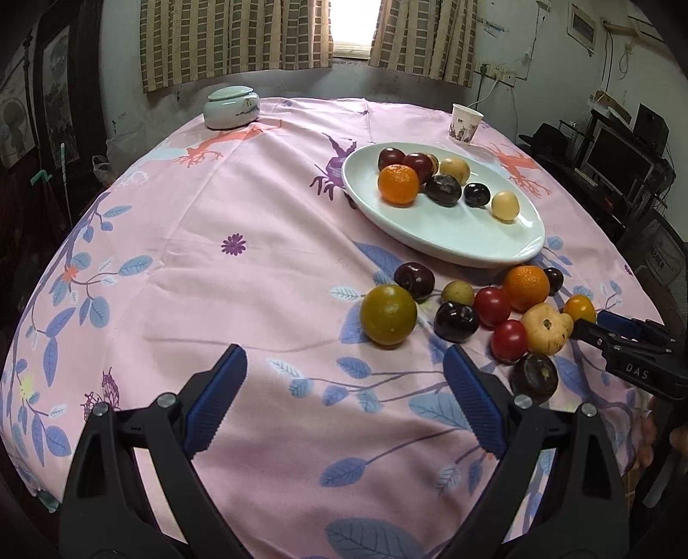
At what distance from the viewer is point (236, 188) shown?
0.993ft

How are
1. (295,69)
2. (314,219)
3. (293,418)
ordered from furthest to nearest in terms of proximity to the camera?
(295,69), (314,219), (293,418)

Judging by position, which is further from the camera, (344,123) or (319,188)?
(344,123)

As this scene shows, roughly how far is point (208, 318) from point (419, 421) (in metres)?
0.162

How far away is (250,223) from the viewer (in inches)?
10.16

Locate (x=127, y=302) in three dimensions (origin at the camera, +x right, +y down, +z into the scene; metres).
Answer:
(-0.193, 0.026, 0.176)

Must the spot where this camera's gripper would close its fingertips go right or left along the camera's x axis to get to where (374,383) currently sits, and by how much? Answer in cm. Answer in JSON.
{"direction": "right", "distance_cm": 2.0}

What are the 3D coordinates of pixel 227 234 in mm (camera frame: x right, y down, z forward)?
(-117, -39, 246)

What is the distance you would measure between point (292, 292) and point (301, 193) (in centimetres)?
14.3

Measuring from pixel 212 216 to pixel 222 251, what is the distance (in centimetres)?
6.3

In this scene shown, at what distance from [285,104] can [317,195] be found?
0.510 m

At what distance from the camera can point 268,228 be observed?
0.255m

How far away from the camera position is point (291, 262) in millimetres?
226

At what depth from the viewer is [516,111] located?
39.01 inches

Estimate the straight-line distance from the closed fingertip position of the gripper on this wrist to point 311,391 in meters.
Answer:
0.040

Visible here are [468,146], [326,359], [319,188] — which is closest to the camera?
[326,359]

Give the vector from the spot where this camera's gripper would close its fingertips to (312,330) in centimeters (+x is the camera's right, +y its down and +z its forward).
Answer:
(-2.2, 0.5, 5.0)

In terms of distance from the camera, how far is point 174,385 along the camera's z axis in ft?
0.455

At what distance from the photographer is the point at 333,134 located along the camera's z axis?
44.9cm

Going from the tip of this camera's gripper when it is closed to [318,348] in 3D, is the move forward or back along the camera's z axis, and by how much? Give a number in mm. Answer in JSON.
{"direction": "forward", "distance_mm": 41}

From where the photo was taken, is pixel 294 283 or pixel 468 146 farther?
pixel 468 146

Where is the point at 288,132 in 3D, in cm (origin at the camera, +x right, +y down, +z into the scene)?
(-10.8, -27.1, 45.2)

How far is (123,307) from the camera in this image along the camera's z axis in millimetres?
172

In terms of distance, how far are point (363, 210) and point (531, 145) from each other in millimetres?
1338

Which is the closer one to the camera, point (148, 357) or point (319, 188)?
point (148, 357)

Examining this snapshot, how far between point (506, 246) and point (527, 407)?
0.243 metres

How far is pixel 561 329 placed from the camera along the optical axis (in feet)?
0.500
